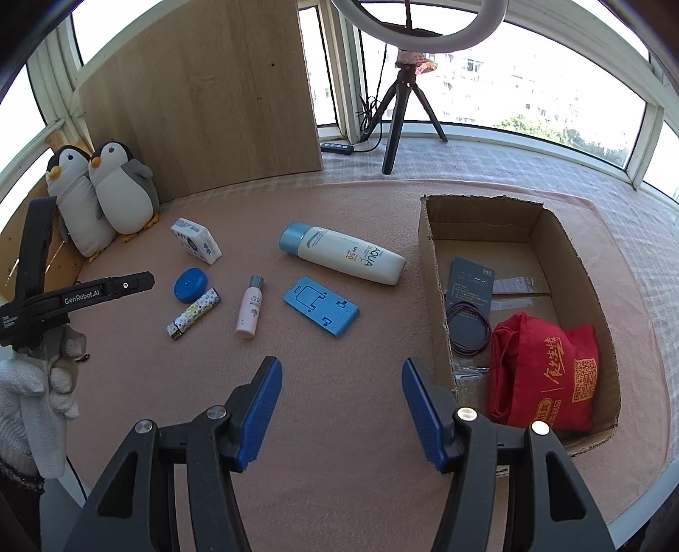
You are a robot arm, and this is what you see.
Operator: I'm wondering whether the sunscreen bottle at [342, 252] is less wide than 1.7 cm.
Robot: No
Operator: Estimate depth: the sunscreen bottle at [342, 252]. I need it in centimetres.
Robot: 27.1 cm
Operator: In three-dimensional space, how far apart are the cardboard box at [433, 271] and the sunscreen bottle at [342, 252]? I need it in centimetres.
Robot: 10.1 cm
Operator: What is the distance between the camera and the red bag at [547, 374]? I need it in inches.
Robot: 5.8 in
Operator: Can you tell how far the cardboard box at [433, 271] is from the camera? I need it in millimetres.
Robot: 208 mm
